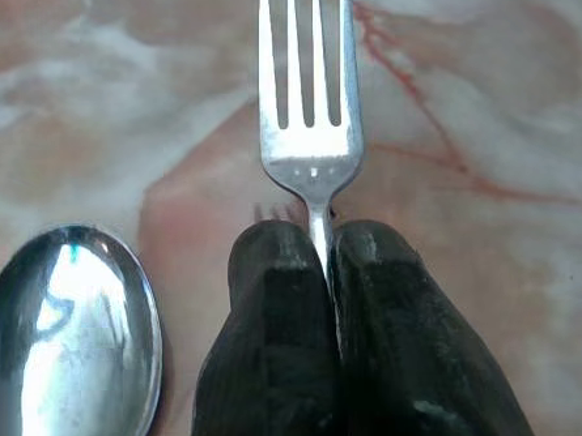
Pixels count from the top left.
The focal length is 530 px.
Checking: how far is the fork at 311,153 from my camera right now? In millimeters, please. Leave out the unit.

134

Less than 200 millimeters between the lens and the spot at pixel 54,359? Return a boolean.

True

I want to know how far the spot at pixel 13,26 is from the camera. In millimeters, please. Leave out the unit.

188

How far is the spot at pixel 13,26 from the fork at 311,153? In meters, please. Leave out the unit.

0.132

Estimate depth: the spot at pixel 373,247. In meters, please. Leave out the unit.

0.084

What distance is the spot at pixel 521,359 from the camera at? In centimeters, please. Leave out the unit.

12.6

